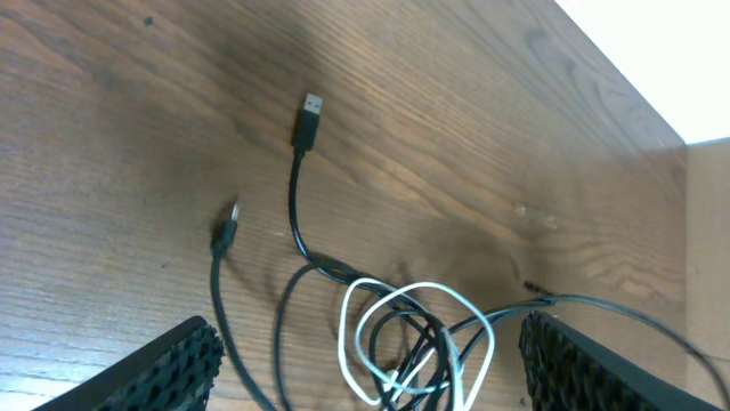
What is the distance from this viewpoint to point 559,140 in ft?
1.571

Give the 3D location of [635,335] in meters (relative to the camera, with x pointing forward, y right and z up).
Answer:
(0.565, 0.413, -0.199)

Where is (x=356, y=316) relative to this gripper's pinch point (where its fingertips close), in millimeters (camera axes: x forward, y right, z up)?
(189, -8, -51)

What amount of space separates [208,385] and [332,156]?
0.674 ft

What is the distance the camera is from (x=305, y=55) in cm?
27.7

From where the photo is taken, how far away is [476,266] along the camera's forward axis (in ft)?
1.204

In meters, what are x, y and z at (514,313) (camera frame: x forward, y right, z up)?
(0.397, 0.158, -0.116)

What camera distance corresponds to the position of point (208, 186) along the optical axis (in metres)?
0.231

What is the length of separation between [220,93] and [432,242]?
0.211 m

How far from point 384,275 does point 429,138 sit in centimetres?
13.3

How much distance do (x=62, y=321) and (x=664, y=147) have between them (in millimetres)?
902

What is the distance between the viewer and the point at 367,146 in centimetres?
30.3

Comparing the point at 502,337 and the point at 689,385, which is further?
the point at 689,385

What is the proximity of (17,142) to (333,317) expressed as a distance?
0.209 metres

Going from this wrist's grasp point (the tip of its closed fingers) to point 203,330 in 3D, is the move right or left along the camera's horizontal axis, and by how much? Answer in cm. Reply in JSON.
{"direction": "left", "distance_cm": 4.0}

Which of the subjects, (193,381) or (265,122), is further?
(265,122)

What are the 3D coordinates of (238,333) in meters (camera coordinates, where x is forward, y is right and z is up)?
(0.235, -0.083, -0.081)

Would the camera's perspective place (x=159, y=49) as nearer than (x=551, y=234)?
Yes

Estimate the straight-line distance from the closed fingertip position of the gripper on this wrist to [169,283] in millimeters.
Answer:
167

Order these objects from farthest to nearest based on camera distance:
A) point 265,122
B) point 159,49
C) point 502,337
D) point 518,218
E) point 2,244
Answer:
point 518,218 → point 502,337 → point 265,122 → point 159,49 → point 2,244

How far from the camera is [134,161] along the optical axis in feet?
0.686

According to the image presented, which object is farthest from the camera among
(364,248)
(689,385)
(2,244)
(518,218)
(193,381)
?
(689,385)

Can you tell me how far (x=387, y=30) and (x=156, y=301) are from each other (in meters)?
0.276

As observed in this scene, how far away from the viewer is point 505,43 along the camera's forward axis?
42.7 cm

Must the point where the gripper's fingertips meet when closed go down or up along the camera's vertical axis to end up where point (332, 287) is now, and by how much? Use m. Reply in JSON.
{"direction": "down", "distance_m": 0.026}

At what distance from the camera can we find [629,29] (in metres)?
0.533

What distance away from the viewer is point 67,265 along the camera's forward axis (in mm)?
189
